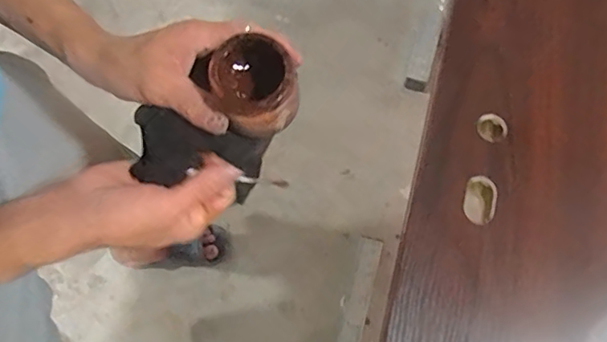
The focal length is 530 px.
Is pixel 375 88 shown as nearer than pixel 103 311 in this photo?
No

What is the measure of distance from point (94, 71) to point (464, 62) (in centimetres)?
27.8

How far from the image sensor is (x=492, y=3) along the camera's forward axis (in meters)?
0.434

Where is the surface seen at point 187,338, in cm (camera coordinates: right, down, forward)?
(-26.2, 37.9, 120.7)

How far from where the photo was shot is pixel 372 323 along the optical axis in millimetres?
1154

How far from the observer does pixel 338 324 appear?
1178mm

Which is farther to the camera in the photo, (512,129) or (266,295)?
(266,295)

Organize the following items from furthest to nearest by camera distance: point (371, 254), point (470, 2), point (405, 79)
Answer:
point (405, 79) > point (371, 254) > point (470, 2)

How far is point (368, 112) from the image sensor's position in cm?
135.0

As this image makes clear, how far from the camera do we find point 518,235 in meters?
0.366

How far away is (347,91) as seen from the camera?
1.381 metres

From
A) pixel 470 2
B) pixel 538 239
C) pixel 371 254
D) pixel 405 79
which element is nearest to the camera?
pixel 538 239

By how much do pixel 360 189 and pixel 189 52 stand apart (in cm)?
94.1

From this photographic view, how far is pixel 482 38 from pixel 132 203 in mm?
294

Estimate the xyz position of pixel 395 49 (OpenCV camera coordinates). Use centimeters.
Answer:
(24.0, -31.8, 139.4)

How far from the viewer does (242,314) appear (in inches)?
47.97

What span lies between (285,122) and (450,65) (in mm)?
145

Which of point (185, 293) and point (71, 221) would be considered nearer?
point (71, 221)

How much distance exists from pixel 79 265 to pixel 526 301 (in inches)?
46.15

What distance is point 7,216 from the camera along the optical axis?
0.370 meters

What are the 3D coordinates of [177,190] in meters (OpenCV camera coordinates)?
(-0.090, 0.014, 0.381)

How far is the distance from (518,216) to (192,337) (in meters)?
0.991

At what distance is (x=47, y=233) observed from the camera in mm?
365
